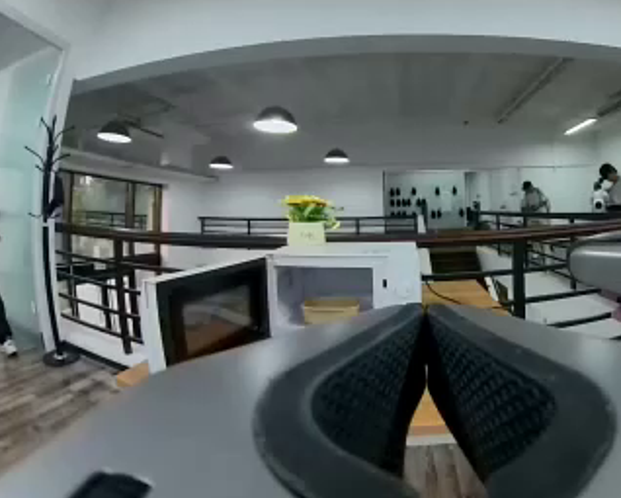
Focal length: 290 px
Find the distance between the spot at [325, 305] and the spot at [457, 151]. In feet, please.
16.1 feet

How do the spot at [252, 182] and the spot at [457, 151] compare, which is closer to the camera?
the spot at [457, 151]

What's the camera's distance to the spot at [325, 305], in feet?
2.9 feet

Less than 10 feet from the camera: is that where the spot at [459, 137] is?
no

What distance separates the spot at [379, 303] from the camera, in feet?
2.5 feet

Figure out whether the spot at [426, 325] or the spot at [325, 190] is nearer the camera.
the spot at [426, 325]

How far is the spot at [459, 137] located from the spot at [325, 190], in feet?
9.3 feet

